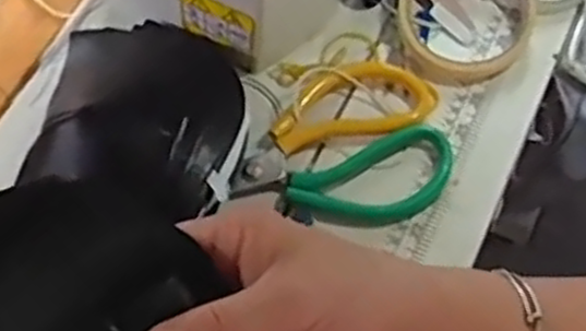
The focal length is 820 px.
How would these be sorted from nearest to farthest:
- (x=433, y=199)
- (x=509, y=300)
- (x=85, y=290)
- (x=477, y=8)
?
(x=85, y=290)
(x=509, y=300)
(x=433, y=199)
(x=477, y=8)

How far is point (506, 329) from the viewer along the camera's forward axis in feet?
1.158

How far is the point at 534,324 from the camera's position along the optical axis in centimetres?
35.8

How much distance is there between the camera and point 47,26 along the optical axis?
1.742 ft

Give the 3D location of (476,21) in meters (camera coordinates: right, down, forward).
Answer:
(0.123, -0.096, 0.542)

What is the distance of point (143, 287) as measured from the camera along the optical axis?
12.30 inches

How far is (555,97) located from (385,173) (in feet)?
0.458

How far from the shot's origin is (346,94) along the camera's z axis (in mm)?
526

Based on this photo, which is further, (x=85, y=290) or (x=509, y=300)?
(x=509, y=300)

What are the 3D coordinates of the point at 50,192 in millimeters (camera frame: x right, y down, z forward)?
(-89, 10, 308)

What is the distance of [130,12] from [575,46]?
0.946 feet

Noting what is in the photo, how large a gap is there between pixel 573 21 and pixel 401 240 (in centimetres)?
19.1

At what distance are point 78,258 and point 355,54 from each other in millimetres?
278

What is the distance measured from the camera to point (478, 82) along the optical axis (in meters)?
0.523

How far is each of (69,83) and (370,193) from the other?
0.616ft

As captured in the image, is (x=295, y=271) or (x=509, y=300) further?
(x=509, y=300)

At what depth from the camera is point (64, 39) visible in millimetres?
515

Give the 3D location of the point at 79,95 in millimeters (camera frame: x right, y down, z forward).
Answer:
(-117, -38, 460)

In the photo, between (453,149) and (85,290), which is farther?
(453,149)

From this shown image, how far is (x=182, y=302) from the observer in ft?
1.032

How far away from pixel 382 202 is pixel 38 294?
0.818 feet

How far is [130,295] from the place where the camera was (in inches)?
12.19

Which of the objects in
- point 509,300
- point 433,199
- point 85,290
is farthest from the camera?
point 433,199
